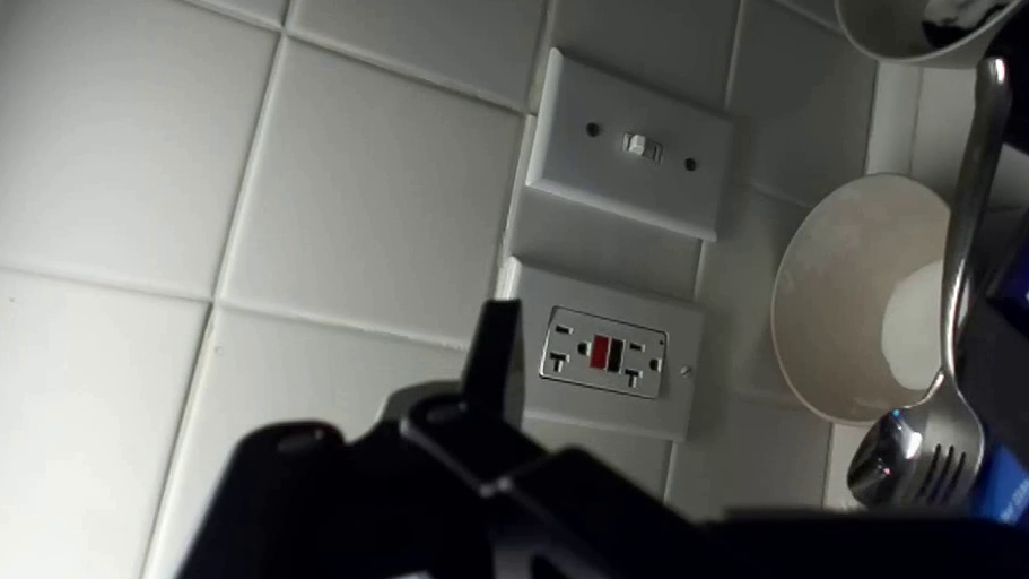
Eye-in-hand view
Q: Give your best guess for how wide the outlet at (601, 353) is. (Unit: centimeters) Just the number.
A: 3.2
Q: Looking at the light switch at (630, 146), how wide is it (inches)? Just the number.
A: 2.6
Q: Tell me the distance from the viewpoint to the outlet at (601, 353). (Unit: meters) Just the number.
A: 0.396
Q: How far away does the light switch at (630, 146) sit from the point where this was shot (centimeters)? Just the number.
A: 40.8
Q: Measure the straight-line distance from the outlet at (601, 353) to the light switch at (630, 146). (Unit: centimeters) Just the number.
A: 10.2
